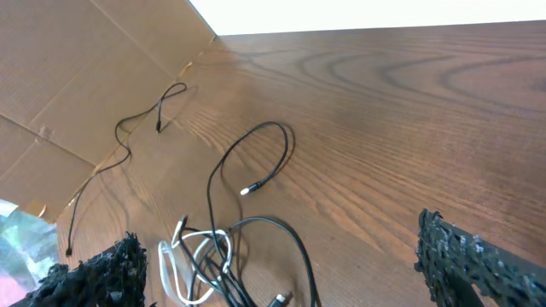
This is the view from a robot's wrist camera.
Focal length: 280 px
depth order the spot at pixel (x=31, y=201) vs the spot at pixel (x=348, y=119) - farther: the spot at pixel (x=31, y=201)
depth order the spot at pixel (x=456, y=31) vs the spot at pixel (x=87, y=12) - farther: the spot at pixel (x=87, y=12)
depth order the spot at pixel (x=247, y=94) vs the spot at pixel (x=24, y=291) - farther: the spot at pixel (x=24, y=291)
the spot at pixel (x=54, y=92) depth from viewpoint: 30 inches
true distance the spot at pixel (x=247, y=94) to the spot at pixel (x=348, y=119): 11 inches
